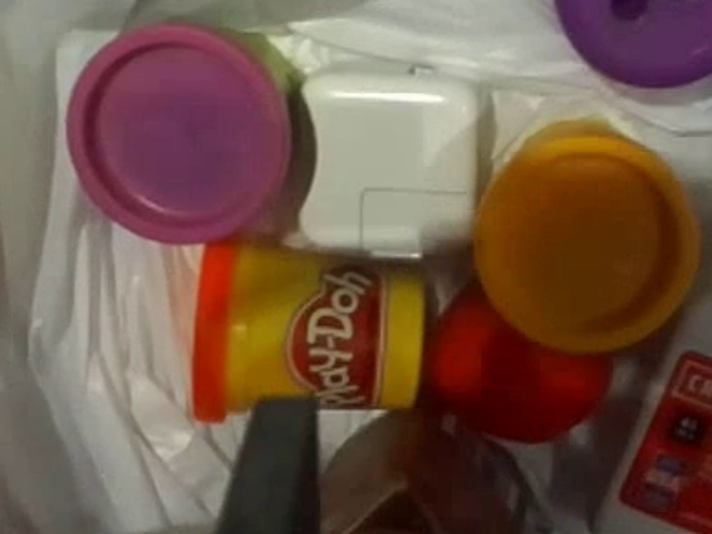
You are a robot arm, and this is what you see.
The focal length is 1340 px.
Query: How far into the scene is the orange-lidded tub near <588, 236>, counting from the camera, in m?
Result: 0.302 metres
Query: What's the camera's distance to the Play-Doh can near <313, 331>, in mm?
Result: 328 millimetres
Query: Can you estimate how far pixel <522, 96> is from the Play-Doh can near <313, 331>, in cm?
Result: 8.0 centimetres
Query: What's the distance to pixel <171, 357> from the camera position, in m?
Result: 0.371 metres
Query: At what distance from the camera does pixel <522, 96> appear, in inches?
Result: 13.4 inches
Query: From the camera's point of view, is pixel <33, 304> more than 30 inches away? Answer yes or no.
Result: no
